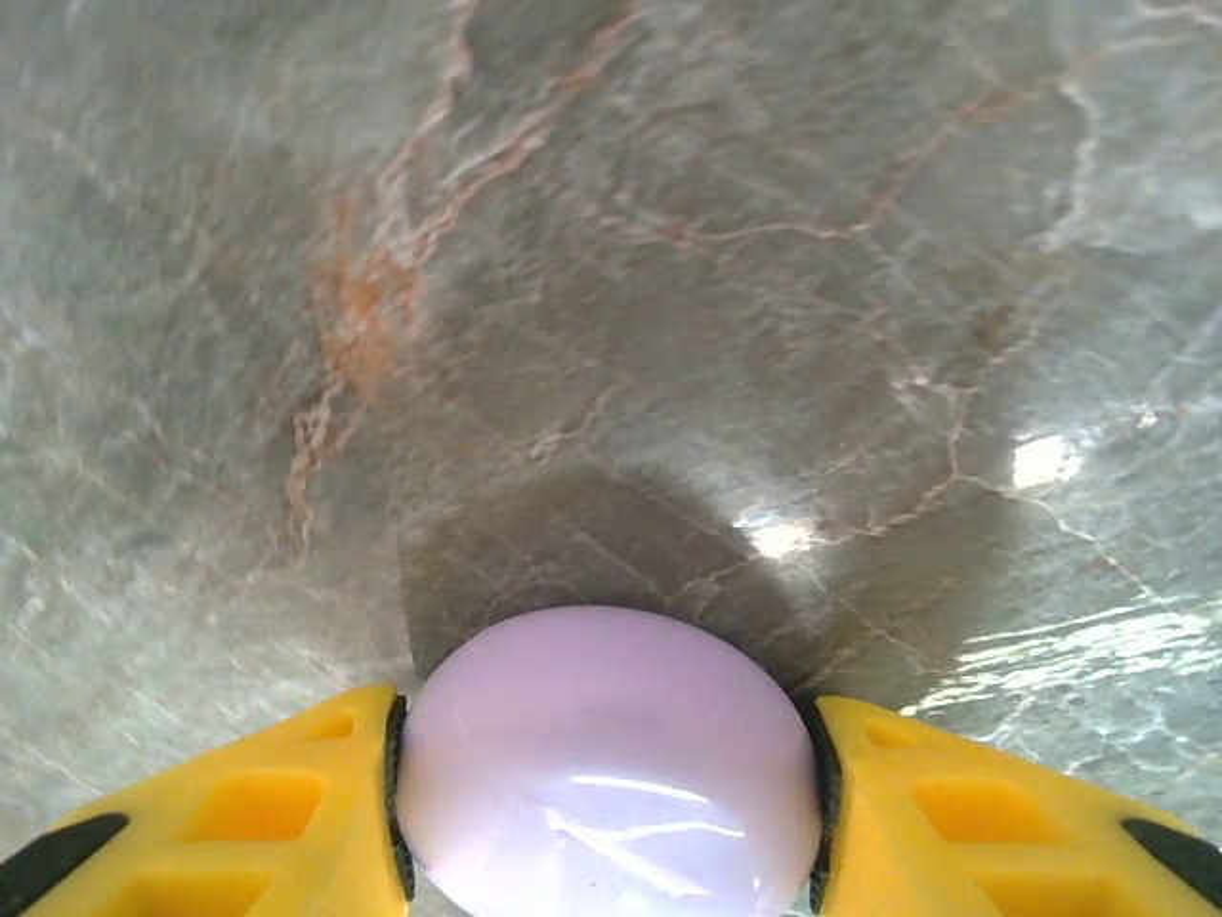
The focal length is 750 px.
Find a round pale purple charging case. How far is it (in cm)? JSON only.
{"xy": [604, 763], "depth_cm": 7.8}
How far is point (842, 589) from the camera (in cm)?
8.2
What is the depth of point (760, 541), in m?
0.080
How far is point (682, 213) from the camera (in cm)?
6.3
